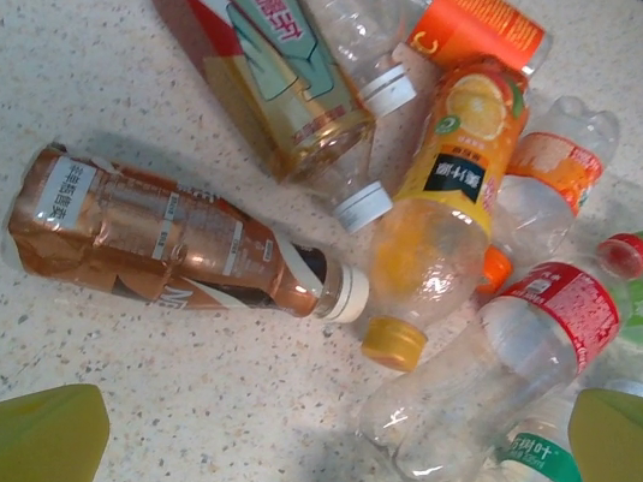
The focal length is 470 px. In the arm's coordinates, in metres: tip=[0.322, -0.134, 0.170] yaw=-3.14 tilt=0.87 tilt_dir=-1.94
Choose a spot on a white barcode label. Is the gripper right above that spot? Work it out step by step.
White barcode label: at (67, 186)
Going straight down, the gripper lands at: (210, 401)
Gap right in the picture: about -0.070 m
Gap up in the picture: about 0.076 m
Picture right, in the arm's axes = (cos(yaw), sin(yaw)) = (cos(-3.14), sin(-3.14)) = (-1.000, -0.002)
Picture up, in the arm's axes = (-sin(yaw), cos(yaw)) = (0.002, -1.000)
Move = gap right * picture right + gap up * picture up = -0.070 * (-1.000, -0.002) + 0.076 * (0.002, -1.000) = (0.070, -0.076) m
Goal = tip + move = (0.322, -0.134) + (0.070, -0.076) = (0.392, -0.210) m
Length of the move = sqrt(0.070^2 + (-0.076)^2) = 0.103 m
Lined up (within 0.02 m)? 0.103 >= 0.02, so no
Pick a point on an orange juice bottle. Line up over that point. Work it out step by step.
Orange juice bottle: at (430, 241)
Going straight down, the gripper lands at: (210, 401)
Gap right in the picture: about 0.096 m
Gap up in the picture: about 0.080 m
Picture right, in the arm's axes = (cos(yaw), sin(yaw)) = (cos(-3.14), sin(-3.14)) = (-1.000, -0.002)
Picture up, in the arm's axes = (-sin(yaw), cos(yaw)) = (0.002, -1.000)
Move = gap right * picture right + gap up * picture up = 0.096 * (-1.000, -0.002) + 0.080 * (0.002, -1.000) = (-0.096, -0.080) m
Goal = tip + move = (0.322, -0.134) + (-0.096, -0.080) = (0.226, -0.214) m
Length of the move = sqrt((-0.096)^2 + (-0.080)^2) = 0.125 m
Lined up before the move (within 0.02 m)? 0.125 >= 0.02, so no
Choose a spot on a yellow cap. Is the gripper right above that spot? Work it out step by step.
Yellow cap: at (393, 343)
Going straight down, the gripper lands at: (210, 401)
Gap right in the picture: about 0.079 m
Gap up in the picture: about 0.029 m
Picture right, in the arm's axes = (cos(yaw), sin(yaw)) = (cos(-3.14), sin(-3.14)) = (-1.000, -0.002)
Picture up, in the arm's axes = (-sin(yaw), cos(yaw)) = (0.002, -1.000)
Move = gap right * picture right + gap up * picture up = 0.079 * (-1.000, -0.002) + 0.029 * (0.002, -1.000) = (-0.079, -0.029) m
Goal = tip + move = (0.322, -0.134) + (-0.079, -0.029) = (0.243, -0.163) m
Length of the move = sqrt((-0.079)^2 + (-0.029)^2) = 0.084 m
Lined up (within 0.02 m)? 0.084 >= 0.02, so no
